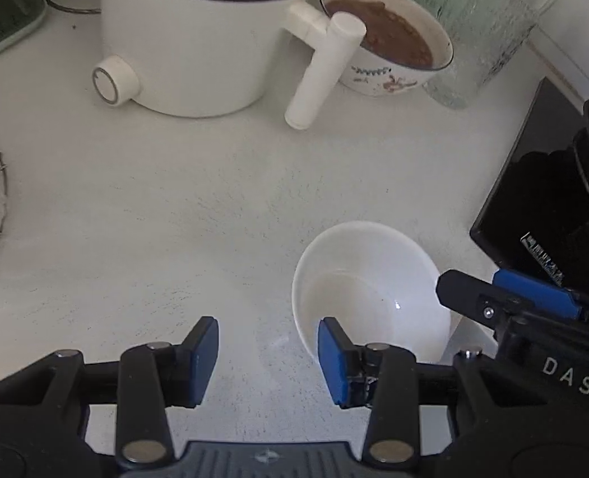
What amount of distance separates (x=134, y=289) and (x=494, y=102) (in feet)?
1.635

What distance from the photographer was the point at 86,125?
12.00 inches

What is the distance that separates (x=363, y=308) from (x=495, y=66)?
31.6 cm

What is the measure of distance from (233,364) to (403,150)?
0.262 meters

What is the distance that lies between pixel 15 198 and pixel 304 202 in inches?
8.95

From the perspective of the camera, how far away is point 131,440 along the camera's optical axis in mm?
61

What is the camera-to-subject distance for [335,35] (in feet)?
0.836

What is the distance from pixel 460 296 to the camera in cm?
18.6

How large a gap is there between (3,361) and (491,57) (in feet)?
1.716

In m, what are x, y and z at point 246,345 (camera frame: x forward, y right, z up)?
(0.278, -0.032, -0.072)

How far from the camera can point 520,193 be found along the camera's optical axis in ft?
1.392

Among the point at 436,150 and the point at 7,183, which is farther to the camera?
the point at 436,150

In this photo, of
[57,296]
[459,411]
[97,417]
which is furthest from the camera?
[57,296]

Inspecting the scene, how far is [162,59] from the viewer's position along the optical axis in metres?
0.272

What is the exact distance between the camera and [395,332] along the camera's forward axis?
307 mm

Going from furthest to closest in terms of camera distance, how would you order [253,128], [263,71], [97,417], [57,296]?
[253,128] → [263,71] → [57,296] → [97,417]

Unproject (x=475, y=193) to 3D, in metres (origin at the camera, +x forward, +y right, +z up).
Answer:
(0.412, 0.190, 0.046)

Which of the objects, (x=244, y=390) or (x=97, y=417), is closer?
(x=97, y=417)

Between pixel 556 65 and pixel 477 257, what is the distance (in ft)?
1.759

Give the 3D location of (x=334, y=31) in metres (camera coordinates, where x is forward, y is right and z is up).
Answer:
(0.254, 0.028, 0.137)

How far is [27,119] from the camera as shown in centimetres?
28.8

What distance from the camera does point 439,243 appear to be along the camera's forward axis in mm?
368

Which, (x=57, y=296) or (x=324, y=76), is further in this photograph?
(x=324, y=76)
